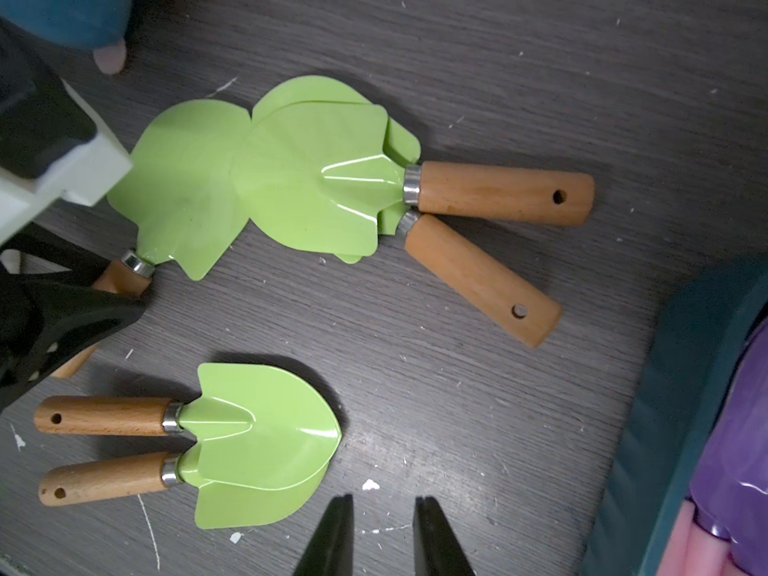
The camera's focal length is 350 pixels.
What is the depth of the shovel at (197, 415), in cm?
22.7
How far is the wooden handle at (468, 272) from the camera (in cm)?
15.8
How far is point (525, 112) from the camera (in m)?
0.18
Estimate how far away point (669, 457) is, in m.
0.13
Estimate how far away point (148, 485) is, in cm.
22.1
